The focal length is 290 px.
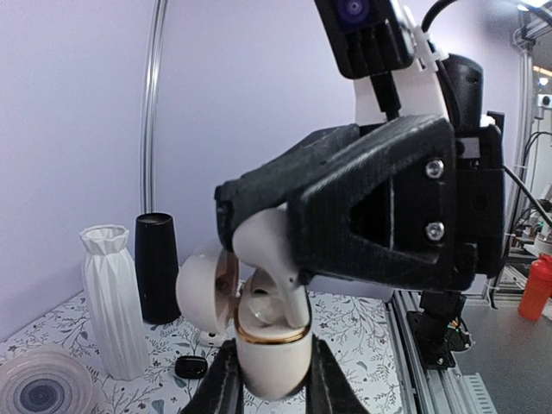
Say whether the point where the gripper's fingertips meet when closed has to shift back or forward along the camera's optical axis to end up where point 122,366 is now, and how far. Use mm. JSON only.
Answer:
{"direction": "forward", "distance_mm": 266}

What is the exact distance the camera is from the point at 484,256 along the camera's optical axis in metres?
0.098

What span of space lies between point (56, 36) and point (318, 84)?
1.995 feet

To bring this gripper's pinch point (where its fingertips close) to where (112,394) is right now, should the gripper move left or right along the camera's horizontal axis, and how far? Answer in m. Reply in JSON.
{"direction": "left", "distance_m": 0.242}

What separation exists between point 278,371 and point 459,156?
0.355 ft

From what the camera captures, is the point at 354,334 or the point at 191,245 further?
the point at 191,245

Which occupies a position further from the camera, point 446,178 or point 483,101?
point 483,101

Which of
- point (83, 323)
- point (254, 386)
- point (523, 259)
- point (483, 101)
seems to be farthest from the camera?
point (523, 259)

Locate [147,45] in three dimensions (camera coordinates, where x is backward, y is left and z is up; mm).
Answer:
(-714, 365, 457)

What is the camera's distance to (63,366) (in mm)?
345

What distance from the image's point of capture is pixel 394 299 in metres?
0.708

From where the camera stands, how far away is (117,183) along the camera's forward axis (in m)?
0.706

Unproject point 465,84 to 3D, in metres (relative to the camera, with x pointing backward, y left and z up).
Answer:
(-0.149, -0.122, 0.076)

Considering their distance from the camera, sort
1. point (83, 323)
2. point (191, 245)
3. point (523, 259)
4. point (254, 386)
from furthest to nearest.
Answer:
point (523, 259)
point (191, 245)
point (83, 323)
point (254, 386)

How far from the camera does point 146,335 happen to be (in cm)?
49.0

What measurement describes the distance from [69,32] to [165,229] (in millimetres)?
476

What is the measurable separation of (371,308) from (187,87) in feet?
2.452

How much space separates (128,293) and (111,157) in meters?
0.451

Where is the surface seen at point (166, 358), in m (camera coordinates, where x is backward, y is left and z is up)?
(-0.438, 0.185, -0.268)

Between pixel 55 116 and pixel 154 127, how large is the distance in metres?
0.341

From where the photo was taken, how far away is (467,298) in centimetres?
66.8

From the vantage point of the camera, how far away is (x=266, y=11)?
2.160 ft

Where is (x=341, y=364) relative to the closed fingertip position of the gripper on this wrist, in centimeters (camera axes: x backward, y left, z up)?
(-36.7, -12.0, -23.4)

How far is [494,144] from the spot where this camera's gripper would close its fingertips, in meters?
0.118

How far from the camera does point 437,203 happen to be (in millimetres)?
90

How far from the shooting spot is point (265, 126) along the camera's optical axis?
0.723 m

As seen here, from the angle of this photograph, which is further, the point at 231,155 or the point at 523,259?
the point at 523,259
